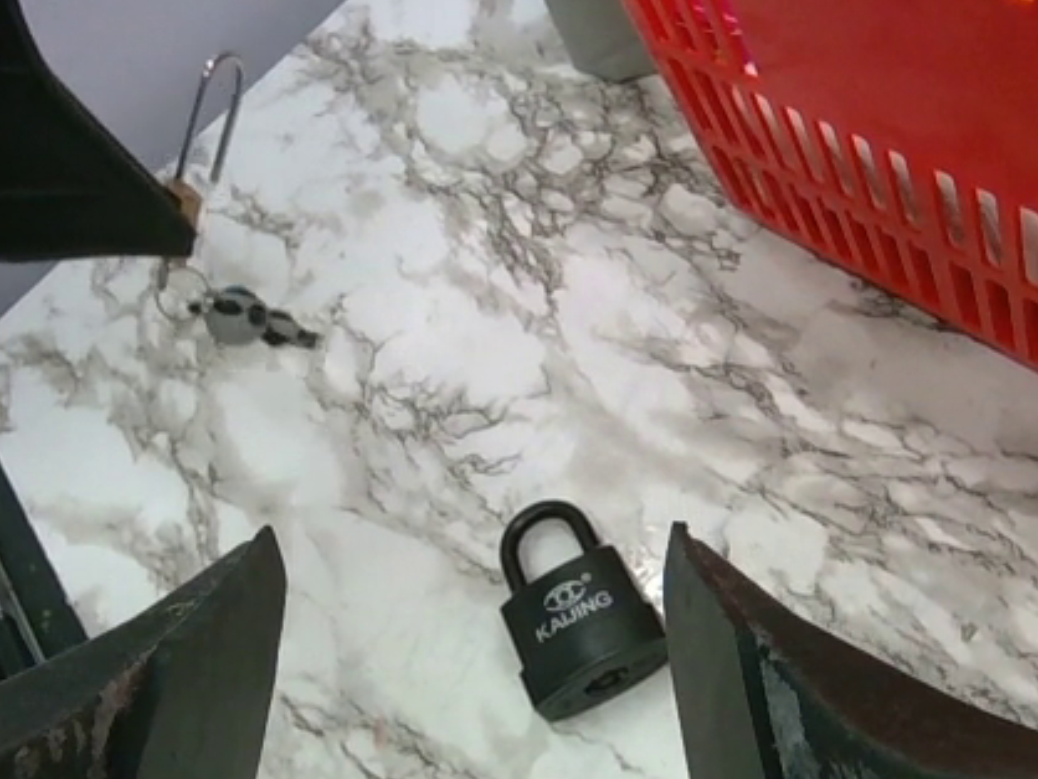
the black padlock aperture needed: 0.051 meters
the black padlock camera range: 0.361 meters
